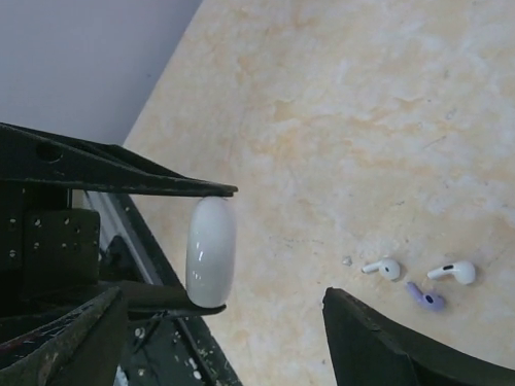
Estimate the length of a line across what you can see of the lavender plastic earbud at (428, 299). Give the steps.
Real span: about 2.9 cm
Edge pixels: (407, 289), (443, 307)
Apparent span = sqrt((443 - 407)^2 + (307 - 289)^2) = 40 px
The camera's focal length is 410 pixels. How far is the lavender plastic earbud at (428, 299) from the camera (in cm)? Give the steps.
Depth = focal length * real span / apparent span = 410 * 2.9 / 40 = 29.7 cm
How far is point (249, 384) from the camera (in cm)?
39.9
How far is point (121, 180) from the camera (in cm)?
16.5
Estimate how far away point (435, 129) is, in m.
0.329
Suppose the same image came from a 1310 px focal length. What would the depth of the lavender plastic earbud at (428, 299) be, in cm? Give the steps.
Depth = focal length * real span / apparent span = 1310 * 2.9 / 40 = 95.0 cm
